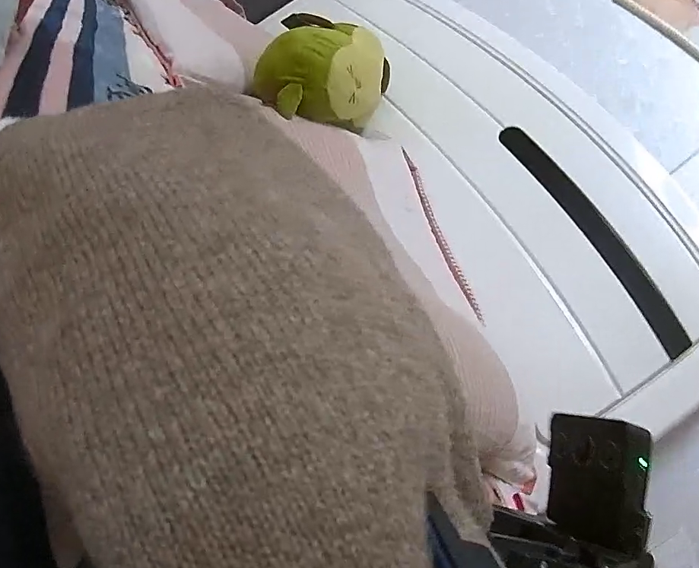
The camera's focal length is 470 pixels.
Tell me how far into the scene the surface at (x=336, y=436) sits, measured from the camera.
approximately 86 millimetres
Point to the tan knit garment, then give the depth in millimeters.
(x=230, y=445), 78 millimetres
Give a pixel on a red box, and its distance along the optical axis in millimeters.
I don't see a red box.
